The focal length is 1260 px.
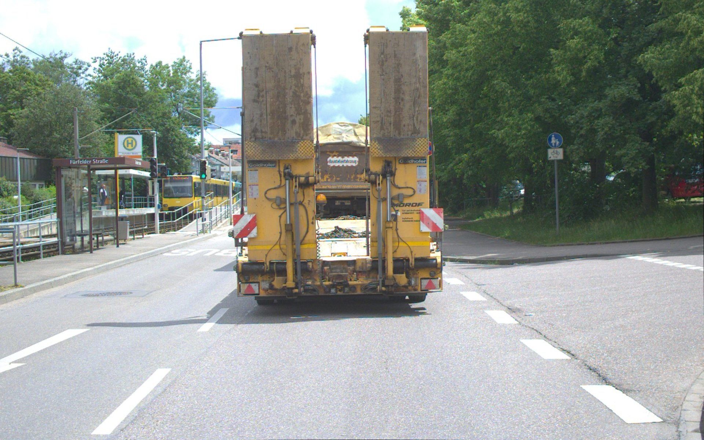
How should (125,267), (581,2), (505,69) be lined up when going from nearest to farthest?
(125,267), (581,2), (505,69)

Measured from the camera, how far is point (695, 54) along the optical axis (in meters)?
27.6

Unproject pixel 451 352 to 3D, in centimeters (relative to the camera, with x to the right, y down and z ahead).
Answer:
(97, 130, 1201)

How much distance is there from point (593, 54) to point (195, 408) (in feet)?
80.0

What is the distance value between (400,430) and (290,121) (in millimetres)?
7089

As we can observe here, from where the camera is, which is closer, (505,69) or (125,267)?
(125,267)

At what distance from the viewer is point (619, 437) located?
26.0ft

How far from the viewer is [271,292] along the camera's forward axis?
15.1m

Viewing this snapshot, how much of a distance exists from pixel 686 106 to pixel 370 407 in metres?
21.9

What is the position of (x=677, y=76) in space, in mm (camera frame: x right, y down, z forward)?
(7399, -3123, 28335)

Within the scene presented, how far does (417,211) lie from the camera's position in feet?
49.0

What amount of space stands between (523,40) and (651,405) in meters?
25.9

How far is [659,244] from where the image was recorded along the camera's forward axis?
2787 centimetres

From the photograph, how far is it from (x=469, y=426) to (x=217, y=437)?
1.67 meters

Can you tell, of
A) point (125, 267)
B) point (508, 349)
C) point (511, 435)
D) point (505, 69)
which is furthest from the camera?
point (505, 69)

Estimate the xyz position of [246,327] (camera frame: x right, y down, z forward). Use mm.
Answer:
(-1179, 1277, 14420)

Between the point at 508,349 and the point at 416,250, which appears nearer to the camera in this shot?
the point at 508,349

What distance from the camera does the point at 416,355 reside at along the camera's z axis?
11794mm

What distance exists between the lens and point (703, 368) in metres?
10.4

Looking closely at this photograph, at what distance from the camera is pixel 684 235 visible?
28.7 m

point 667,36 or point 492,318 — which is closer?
point 492,318

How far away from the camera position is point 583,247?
1172 inches

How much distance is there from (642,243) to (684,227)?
1.54m
